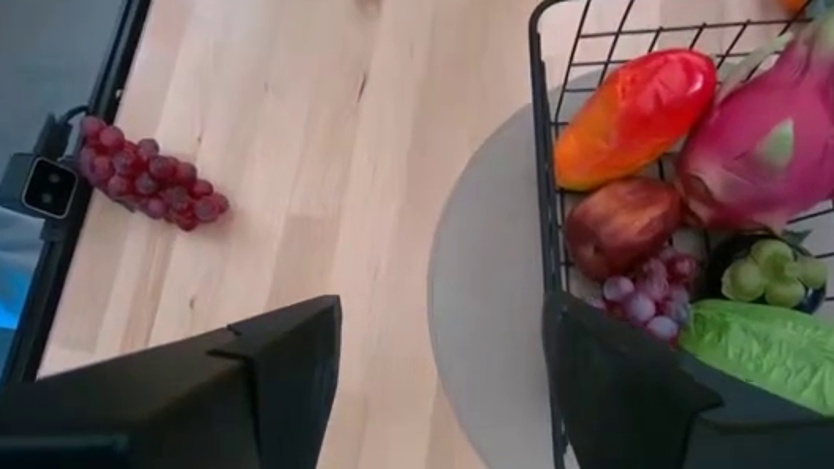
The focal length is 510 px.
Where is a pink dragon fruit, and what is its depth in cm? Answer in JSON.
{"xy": [787, 125], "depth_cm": 27.5}
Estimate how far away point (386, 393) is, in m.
0.378
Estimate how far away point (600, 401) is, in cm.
8.2
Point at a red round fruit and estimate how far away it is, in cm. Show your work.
Pixel: (624, 224)
Opposite edges: (572, 258), (676, 188)
Size in the image = sqrt((676 - 572)**2 + (258 - 188)**2) = 125 px
Physical size ~ 7.7 cm
Depth = focal length * physical size / size in the image = 510 * 7.7 / 125 = 31.4 cm
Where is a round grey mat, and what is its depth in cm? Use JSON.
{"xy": [478, 301], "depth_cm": 38.6}
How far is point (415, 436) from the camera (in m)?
0.367
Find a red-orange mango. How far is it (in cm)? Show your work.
Pixel: (636, 102)
Opposite edges: (600, 87), (665, 152)
Size in the image = sqrt((665 - 600)**2 + (152 - 87)**2) = 92 px
Physical size ~ 5.8 cm
Depth = focal length * physical size / size in the image = 510 * 5.8 / 92 = 32.2 cm
